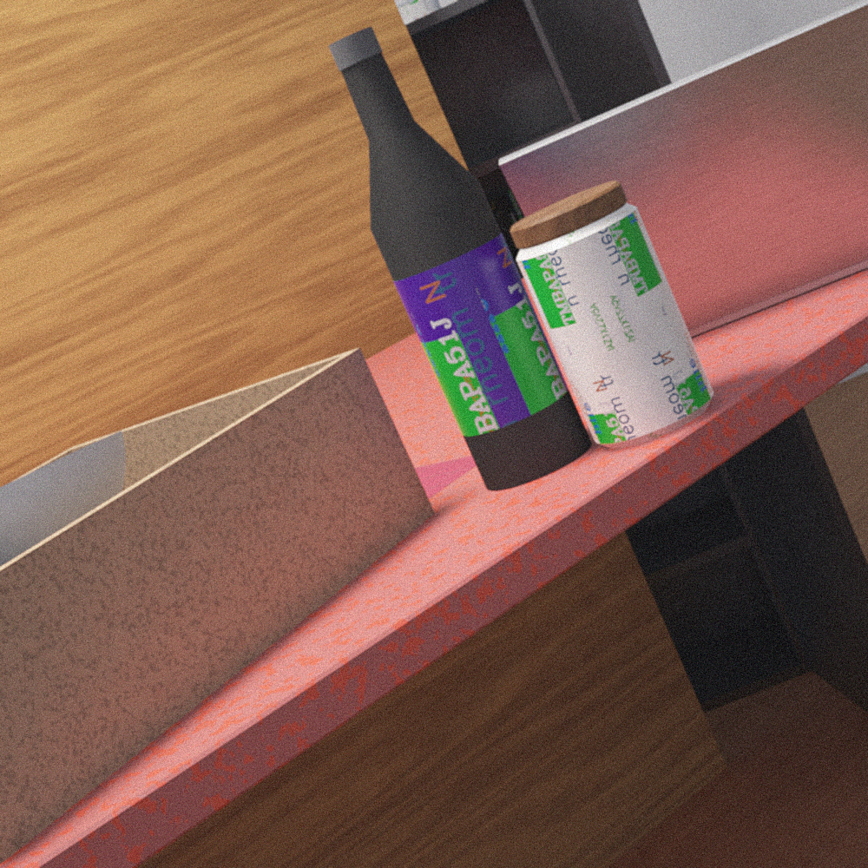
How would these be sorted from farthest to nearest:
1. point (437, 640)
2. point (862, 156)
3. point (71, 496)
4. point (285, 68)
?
point (285, 68) → point (862, 156) → point (71, 496) → point (437, 640)

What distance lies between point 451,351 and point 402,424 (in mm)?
429

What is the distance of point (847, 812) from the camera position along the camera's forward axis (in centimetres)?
202.9

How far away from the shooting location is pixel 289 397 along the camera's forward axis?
1.015 metres

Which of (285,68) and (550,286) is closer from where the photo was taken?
(550,286)

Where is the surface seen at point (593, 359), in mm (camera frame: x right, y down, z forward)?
(98, -46, 1023)

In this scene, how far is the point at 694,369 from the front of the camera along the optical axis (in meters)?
1.036

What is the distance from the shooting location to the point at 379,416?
1075 mm

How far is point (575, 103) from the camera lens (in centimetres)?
229.4

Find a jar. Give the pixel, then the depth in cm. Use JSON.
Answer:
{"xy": [612, 317], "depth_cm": 101.2}

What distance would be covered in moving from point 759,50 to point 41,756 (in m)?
0.682

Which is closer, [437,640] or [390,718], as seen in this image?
[437,640]

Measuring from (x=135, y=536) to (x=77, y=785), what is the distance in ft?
0.451

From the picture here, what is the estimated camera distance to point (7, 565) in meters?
0.833

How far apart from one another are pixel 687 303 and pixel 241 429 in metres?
0.430

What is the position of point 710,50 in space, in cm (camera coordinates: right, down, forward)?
(63.1, -87.5, 380.9)

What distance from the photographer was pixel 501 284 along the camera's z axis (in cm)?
104.7

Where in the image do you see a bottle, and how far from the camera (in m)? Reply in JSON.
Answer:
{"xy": [460, 286], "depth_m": 1.038}

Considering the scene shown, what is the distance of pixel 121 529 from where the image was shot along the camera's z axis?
2.927 ft
